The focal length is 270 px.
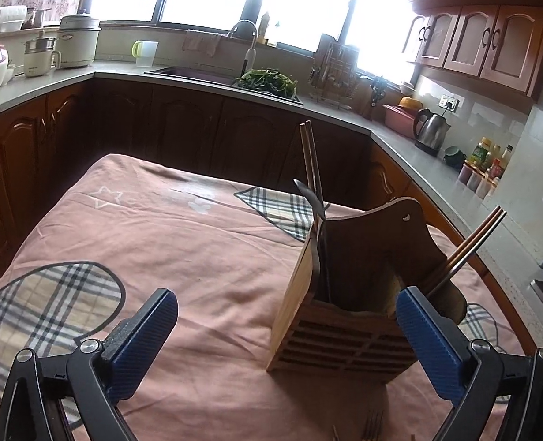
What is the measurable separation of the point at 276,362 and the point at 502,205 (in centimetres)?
97.0

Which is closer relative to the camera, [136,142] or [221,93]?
[221,93]

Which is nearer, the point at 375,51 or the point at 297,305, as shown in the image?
the point at 297,305

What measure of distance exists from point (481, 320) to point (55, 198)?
1.57m

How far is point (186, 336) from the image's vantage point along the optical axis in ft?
0.80

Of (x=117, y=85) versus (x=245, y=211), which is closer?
(x=245, y=211)

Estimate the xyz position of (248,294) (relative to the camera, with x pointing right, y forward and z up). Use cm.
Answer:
(-2.8, 31.2, -8.7)

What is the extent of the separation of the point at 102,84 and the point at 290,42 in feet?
4.08

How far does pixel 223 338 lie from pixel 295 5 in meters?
1.99

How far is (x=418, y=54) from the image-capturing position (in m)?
1.23

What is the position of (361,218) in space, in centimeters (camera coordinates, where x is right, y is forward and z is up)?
(7.2, 21.1, 0.2)

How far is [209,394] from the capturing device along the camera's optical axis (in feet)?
0.67

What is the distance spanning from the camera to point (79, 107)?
981 millimetres

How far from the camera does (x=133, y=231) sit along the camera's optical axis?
1.108 ft

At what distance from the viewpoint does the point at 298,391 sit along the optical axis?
0.741ft

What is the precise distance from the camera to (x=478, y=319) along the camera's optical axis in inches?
13.68

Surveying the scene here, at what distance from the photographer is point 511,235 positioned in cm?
63.8

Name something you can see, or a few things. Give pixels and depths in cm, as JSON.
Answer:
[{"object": "pink cloth", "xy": [192, 258], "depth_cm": 33.5}, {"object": "slatted wooden utensil holder", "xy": [342, 315], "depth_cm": 18.2}]
